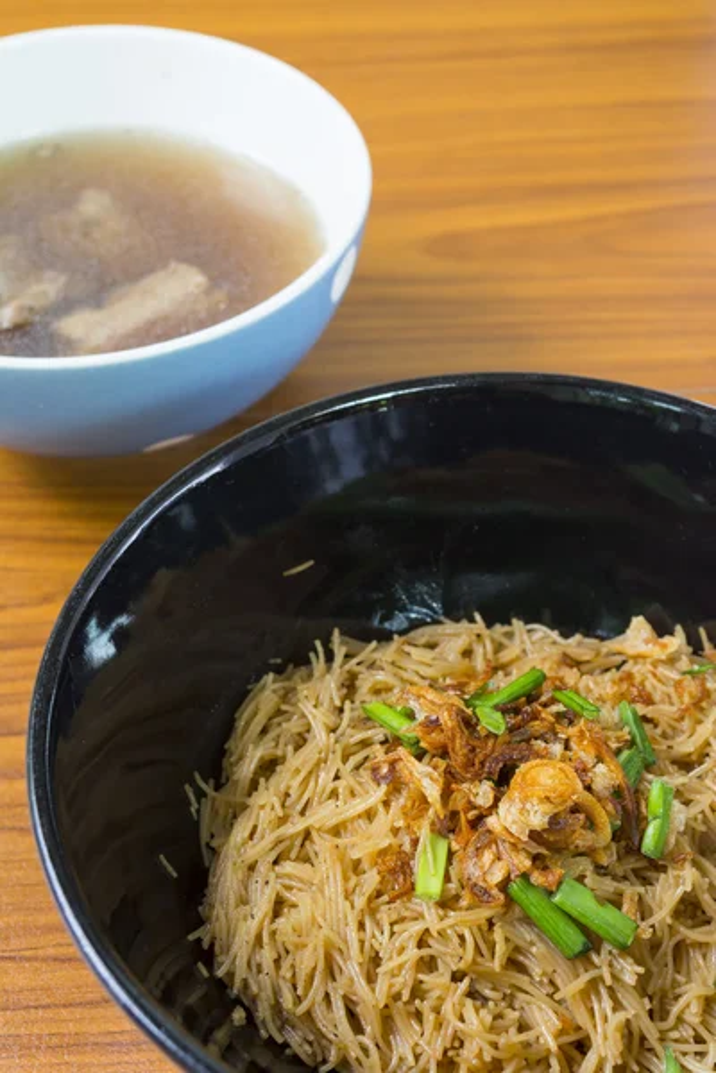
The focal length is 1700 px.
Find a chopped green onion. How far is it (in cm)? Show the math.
Pixel: (548, 918)
Endpoints: (512, 882), (584, 952)
Apparent size = √((584 − 512)² + (952 − 882)²) = 100 px
Real size ≈ 2.2 cm
Distance from the camera = focal length × real size / apparent size = 1700 × 2.2 / 100 = 37.4 cm
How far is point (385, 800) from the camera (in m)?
0.40
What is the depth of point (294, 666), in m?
0.46
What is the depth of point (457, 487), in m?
0.46
